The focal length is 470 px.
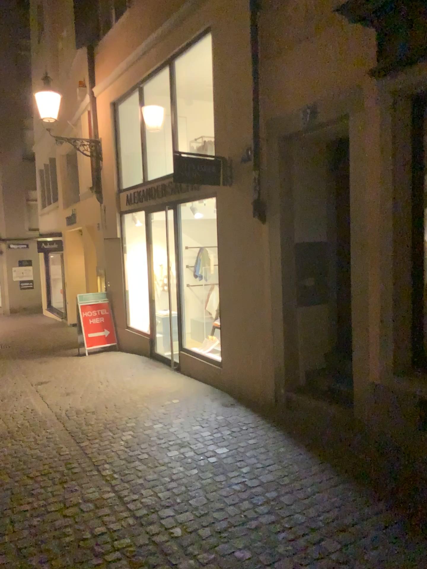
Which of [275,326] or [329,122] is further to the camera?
[275,326]

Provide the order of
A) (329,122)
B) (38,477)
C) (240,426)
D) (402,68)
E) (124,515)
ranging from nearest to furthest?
1. (124,515)
2. (402,68)
3. (38,477)
4. (329,122)
5. (240,426)

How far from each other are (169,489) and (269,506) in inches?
29.6

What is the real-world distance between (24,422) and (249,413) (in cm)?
230

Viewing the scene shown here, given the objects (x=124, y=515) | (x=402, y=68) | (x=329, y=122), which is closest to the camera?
(x=124, y=515)

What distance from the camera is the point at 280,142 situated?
4648 millimetres

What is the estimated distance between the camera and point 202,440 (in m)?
4.22

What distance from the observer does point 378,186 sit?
3.60m

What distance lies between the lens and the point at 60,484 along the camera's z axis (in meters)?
3.50

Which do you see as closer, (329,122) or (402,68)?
(402,68)

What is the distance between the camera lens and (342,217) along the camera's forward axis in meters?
4.90

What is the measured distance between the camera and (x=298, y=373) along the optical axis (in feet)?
16.0

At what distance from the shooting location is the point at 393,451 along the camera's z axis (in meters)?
3.59

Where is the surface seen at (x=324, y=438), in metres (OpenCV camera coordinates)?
(0.95, 1.36, 4.02)

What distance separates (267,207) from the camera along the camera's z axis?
4812 millimetres

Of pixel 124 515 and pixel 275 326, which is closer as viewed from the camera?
pixel 124 515

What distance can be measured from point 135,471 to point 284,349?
1.93 m

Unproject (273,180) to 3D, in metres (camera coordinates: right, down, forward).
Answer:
(0.61, -0.99, 4.74)

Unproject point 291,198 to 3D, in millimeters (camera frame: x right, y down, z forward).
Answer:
(793, -810, 4754)

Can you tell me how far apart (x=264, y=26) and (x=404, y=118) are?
2.00m

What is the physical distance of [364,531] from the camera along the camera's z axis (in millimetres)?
2660

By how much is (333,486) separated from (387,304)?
4.56 feet

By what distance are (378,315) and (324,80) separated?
6.65ft
